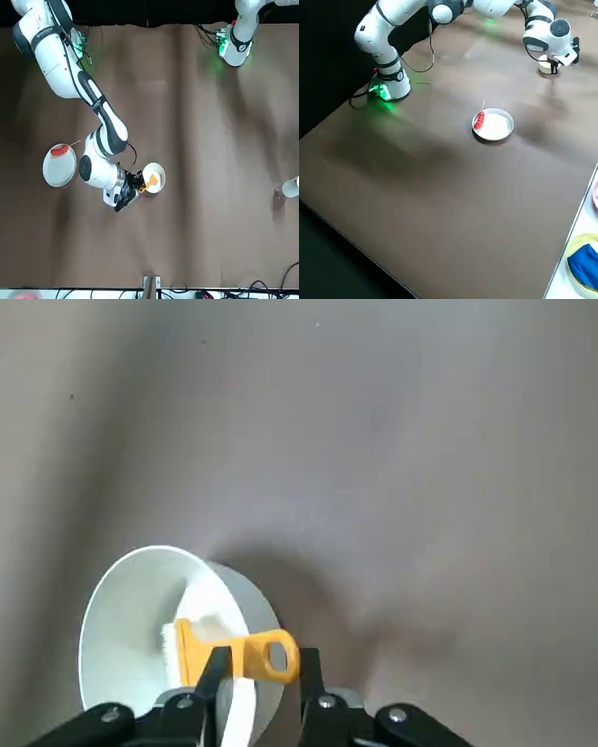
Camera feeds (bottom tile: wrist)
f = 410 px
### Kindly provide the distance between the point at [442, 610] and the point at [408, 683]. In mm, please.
36 millimeters.

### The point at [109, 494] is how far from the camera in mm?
289 millimeters.

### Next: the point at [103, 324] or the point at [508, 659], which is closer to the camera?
The point at [508, 659].

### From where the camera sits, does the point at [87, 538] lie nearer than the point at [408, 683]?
No.

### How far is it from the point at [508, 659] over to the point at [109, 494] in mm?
264 millimeters.

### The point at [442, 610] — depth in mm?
176 millimeters.

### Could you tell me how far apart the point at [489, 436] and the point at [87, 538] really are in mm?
273 millimeters.

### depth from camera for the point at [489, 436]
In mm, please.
173 millimeters.

